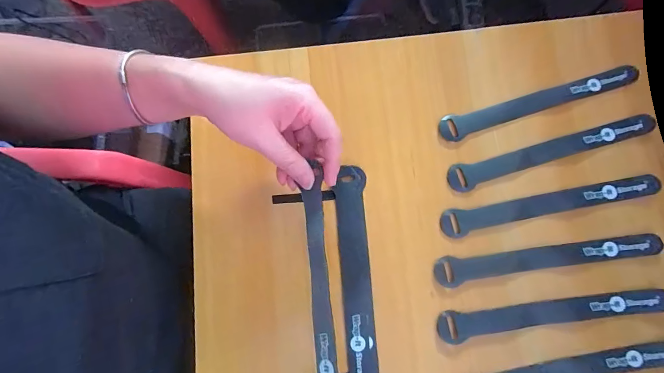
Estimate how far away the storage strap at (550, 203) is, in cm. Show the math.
Edges: (440, 226), (661, 186)
Physical span ≈ 21.4 cm
Span in pixels = √((661 − 440)² + (226 − 186)²) = 225 px
Focal length ≈ 330 px
Depth = focal length × physical span ÷ span in pixels = 330 × 21.4 ÷ 225 = 31.4 cm
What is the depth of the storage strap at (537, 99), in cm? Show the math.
Edges: (438, 132), (639, 75)
Physical span ≈ 20.8 cm
Span in pixels = √((639 − 438)² + (132 − 75)²) = 209 px
Depth = focal length × physical span ÷ span in pixels = 330 × 20.8 ÷ 209 = 32.8 cm
